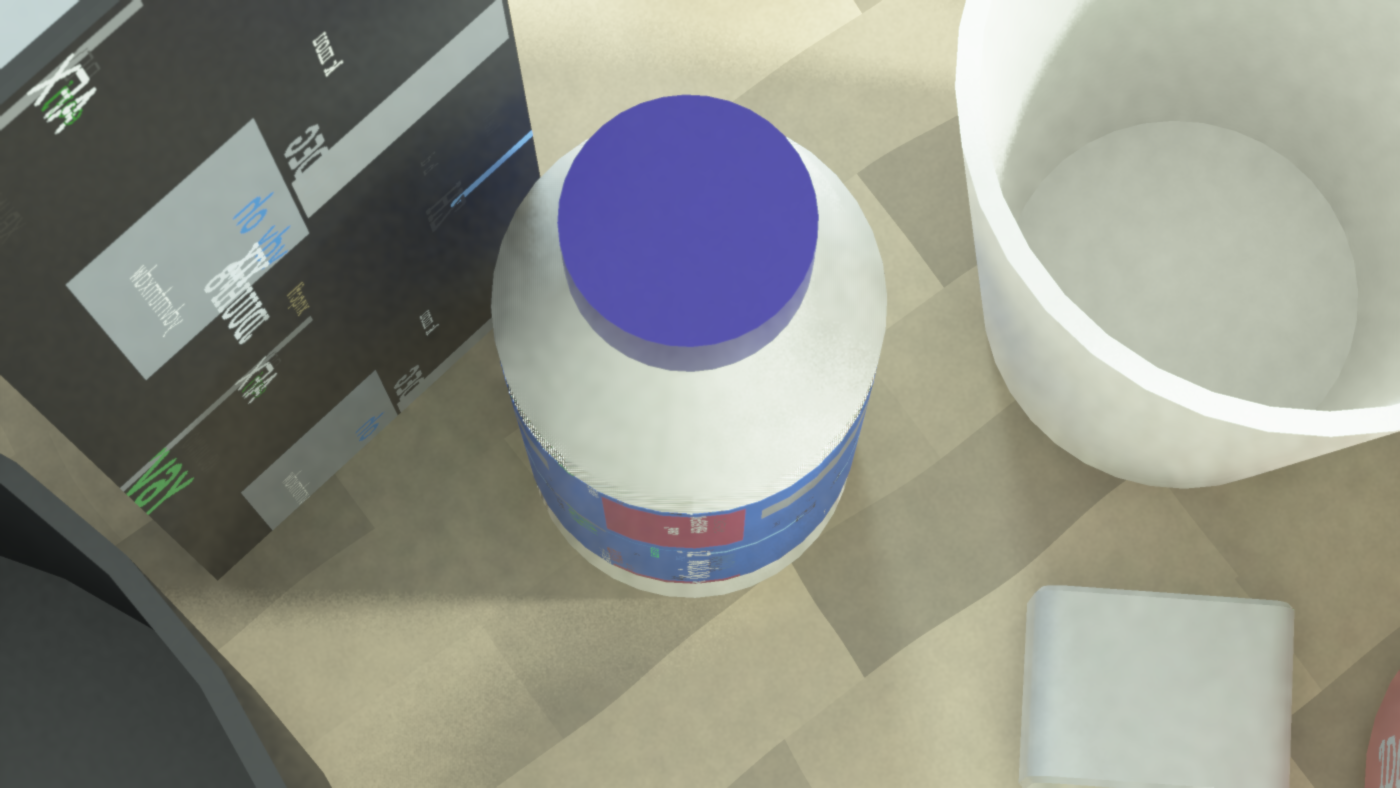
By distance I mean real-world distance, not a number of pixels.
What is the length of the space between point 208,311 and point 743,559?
0.106 meters

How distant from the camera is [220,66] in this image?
0.969 ft

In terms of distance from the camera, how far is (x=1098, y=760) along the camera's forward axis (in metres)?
0.435

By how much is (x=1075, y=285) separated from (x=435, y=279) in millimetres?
107

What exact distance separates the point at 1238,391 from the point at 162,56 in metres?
0.227

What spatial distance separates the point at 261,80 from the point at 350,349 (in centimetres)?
11.0

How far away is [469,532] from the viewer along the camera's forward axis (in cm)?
46.1

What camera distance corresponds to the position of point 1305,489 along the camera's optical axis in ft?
1.516

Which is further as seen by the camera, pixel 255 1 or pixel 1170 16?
pixel 1170 16

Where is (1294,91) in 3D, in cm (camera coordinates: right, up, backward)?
(9.0, 4.6, -45.1)

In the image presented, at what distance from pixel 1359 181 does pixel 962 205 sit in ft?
0.203

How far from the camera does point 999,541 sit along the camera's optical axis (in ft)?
1.511

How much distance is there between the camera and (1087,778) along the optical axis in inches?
17.08

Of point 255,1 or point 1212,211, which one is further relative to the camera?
point 1212,211

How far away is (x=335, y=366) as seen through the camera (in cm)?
41.4

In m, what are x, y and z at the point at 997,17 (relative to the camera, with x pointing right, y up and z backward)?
(0.038, 0.048, -0.378)

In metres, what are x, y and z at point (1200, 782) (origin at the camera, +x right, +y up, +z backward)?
(0.073, -0.057, -0.434)

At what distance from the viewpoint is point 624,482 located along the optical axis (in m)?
0.372

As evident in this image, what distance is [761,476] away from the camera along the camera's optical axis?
372 millimetres

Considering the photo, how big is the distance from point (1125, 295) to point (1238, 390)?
2.3cm

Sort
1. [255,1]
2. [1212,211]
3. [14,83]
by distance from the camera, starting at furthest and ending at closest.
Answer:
1. [1212,211]
2. [255,1]
3. [14,83]

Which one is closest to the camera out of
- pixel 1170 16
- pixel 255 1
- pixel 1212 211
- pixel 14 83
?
pixel 14 83

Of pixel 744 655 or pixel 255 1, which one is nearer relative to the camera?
pixel 255 1
